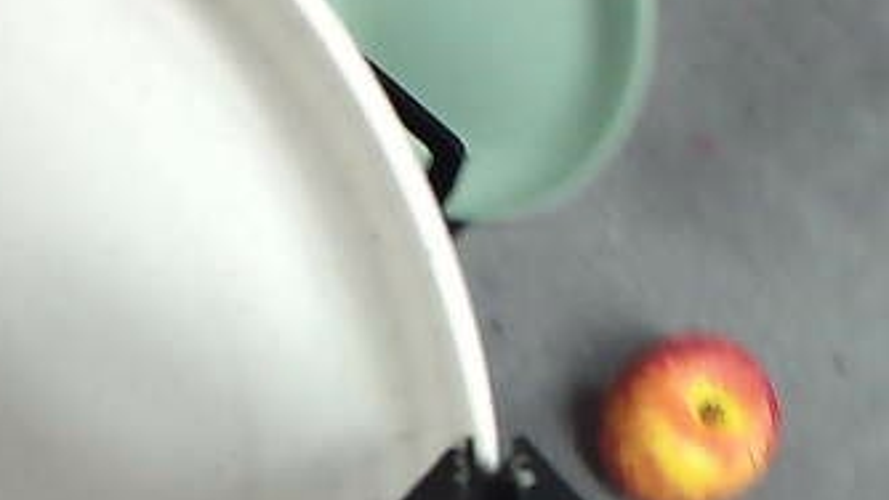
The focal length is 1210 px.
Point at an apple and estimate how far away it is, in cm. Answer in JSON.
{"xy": [693, 408], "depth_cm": 48.5}
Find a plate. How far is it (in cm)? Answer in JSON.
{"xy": [49, 312], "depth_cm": 16.0}
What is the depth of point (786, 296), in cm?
59.2
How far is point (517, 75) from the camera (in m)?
0.53
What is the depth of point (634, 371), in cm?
50.2
